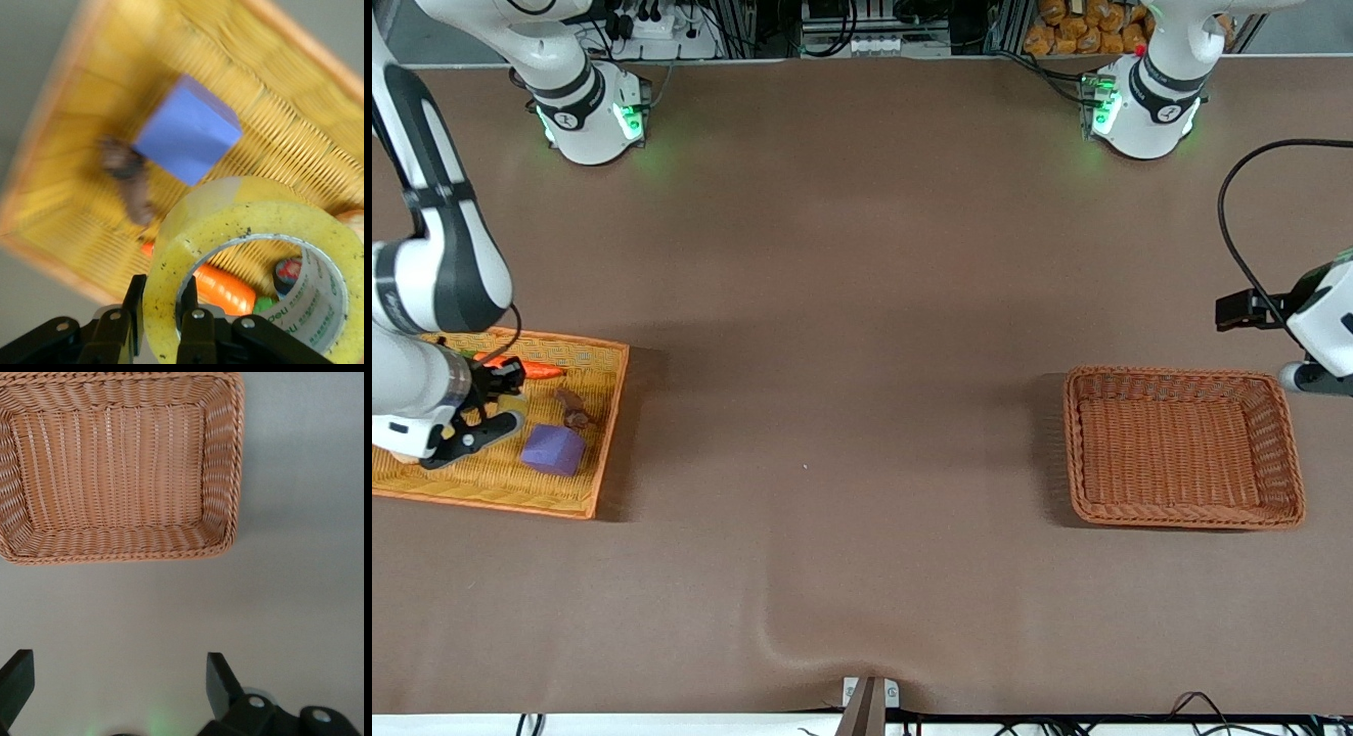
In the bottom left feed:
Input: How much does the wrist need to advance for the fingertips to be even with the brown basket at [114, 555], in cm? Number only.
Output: 26.5
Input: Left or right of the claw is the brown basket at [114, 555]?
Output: left
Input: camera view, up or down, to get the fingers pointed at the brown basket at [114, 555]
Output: up
